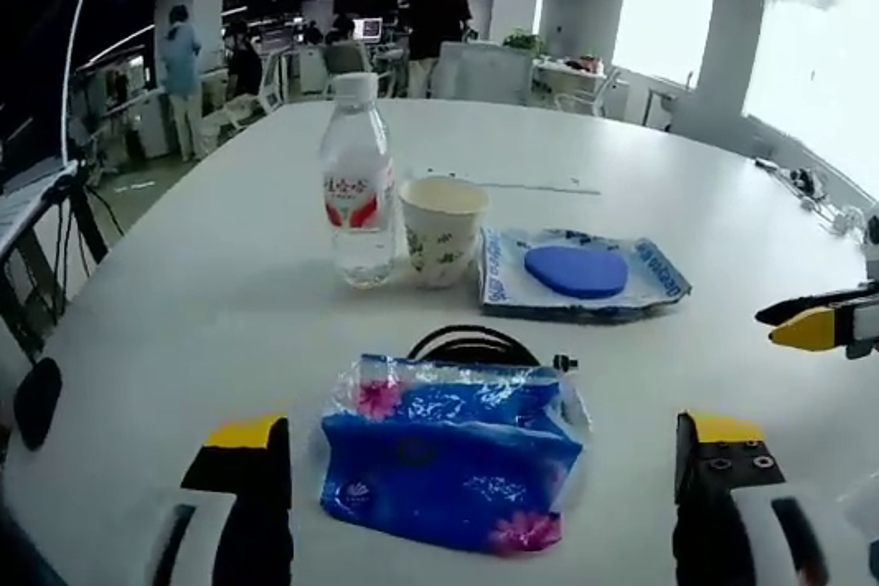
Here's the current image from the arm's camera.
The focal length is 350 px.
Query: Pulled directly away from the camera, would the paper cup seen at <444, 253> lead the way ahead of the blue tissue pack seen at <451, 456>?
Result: Yes.
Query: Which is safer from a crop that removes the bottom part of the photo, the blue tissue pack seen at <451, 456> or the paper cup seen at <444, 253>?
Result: The paper cup.
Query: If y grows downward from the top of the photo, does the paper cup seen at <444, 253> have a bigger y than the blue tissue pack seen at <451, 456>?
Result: No.
